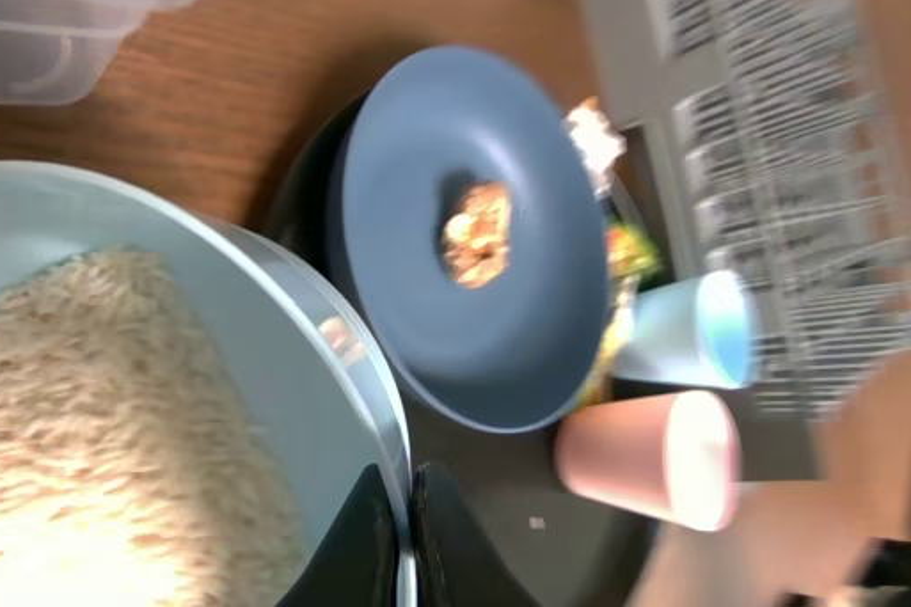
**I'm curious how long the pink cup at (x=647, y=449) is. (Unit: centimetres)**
close to 11.1cm

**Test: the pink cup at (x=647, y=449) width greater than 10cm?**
No.

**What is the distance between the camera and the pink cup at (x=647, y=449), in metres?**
About 0.317m.

